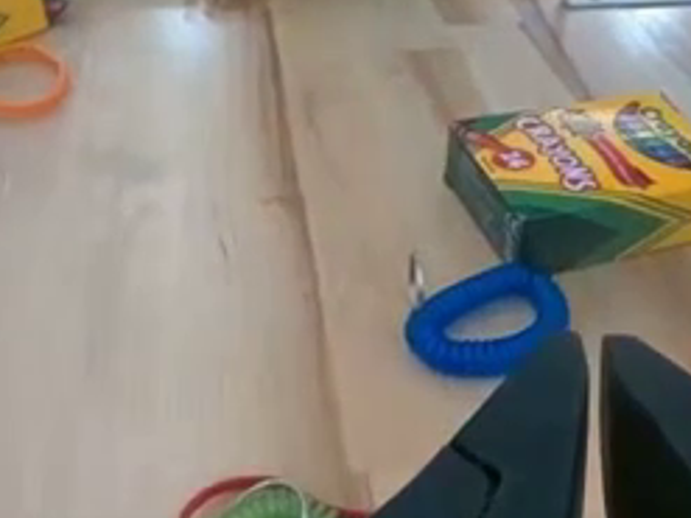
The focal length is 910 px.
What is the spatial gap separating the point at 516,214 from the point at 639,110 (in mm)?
93

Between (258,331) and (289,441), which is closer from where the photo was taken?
(289,441)

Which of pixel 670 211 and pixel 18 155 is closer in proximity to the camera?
pixel 670 211

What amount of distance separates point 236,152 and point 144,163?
37 millimetres

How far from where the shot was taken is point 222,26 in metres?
0.499

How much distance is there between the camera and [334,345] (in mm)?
302

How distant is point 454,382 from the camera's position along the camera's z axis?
28.6cm

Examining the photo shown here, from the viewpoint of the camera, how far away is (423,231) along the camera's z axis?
350 millimetres

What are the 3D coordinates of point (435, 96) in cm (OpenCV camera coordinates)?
(4.4, -7.9, 43.6)

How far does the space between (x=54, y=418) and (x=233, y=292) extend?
70mm

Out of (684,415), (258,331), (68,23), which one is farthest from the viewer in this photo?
(68,23)

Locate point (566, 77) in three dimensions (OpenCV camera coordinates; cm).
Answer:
(11.4, -9.4, 45.1)

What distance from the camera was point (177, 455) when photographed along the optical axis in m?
0.270

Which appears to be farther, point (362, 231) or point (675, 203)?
point (362, 231)

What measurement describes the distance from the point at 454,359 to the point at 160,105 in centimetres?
21.3

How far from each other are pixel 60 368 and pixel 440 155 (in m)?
0.175

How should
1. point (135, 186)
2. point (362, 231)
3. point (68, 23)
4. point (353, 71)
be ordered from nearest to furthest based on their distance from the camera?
point (362, 231) < point (135, 186) < point (353, 71) < point (68, 23)

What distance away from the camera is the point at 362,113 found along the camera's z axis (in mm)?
423

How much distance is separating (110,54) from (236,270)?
19.1 cm

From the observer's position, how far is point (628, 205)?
31.7 centimetres

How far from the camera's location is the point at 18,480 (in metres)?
0.267

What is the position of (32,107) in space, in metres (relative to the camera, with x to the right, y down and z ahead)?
(-0.134, -0.067, 0.426)

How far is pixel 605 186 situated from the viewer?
32.2 cm
